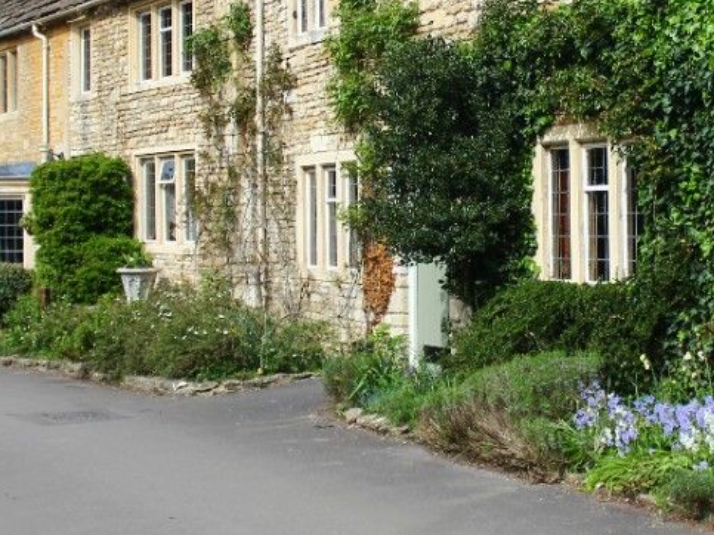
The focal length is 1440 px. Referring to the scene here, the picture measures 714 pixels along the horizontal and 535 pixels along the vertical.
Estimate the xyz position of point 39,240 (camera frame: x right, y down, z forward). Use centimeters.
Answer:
(-594, -55, 2816)

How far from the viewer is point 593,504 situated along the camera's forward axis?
11188 millimetres

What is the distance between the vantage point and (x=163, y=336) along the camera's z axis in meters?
21.1

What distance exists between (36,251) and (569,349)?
56.3ft

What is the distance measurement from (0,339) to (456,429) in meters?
15.6

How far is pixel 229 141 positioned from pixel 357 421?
9077 millimetres

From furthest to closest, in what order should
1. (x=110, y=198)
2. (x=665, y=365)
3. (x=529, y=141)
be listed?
(x=110, y=198) > (x=529, y=141) > (x=665, y=365)

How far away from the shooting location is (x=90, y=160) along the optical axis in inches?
1084

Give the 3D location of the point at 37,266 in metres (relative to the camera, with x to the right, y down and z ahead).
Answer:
(-5.99, -0.05, 28.30)

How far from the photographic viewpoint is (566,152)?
15426 mm

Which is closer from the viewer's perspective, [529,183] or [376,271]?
[529,183]

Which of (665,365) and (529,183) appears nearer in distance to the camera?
(665,365)

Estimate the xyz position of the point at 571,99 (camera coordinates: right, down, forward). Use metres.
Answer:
(2.18, -1.71, 14.58)

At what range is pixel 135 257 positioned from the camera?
2695 cm

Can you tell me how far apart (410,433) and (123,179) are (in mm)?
14088

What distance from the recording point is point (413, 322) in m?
18.9

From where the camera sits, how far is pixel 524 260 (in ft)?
52.3

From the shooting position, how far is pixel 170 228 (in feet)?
86.8

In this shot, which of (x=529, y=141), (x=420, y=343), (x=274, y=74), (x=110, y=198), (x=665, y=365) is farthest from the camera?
(x=110, y=198)

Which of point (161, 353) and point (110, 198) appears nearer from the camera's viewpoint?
point (161, 353)

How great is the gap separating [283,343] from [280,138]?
11.1ft

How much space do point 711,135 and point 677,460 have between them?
2.90m

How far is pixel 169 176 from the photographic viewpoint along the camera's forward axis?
86.1 ft
